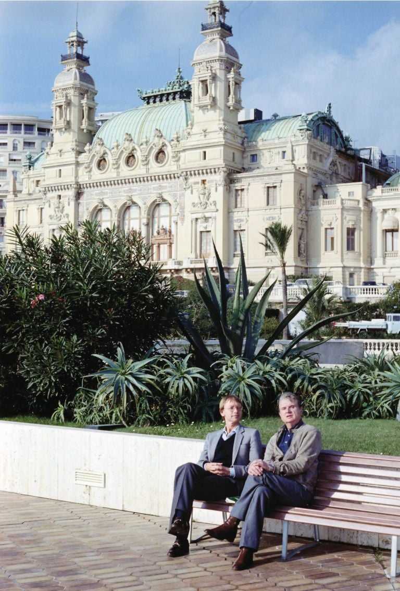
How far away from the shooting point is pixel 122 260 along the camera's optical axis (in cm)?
1456

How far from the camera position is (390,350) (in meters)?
24.9

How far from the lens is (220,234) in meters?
63.1

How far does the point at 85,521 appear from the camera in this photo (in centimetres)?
923

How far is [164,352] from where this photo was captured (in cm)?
1485

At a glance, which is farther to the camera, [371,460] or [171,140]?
[171,140]

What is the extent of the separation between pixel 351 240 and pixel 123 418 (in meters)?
50.9

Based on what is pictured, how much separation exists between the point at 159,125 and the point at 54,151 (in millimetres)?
11337

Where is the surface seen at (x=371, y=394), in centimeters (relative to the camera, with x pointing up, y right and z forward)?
(-167, 290, 1312)

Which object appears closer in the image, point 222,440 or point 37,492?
point 222,440

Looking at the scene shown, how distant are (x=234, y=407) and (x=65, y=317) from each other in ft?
20.9

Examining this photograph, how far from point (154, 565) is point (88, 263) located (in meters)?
7.60

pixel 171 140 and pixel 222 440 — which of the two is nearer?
pixel 222 440

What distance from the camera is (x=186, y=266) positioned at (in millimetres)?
63781

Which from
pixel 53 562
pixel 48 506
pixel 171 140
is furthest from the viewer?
pixel 171 140

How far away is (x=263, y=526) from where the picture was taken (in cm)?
869

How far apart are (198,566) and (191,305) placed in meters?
29.9

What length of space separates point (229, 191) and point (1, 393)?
50799 millimetres

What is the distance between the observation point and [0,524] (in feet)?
29.1

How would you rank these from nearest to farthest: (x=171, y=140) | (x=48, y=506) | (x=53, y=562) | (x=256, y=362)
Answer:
(x=53, y=562)
(x=48, y=506)
(x=256, y=362)
(x=171, y=140)

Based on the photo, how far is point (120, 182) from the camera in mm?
70500

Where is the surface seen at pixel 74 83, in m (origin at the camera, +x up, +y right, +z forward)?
(20.63, -12.19, 75.62)

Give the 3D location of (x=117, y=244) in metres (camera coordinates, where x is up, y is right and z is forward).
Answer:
(0.96, -1.57, 14.81)
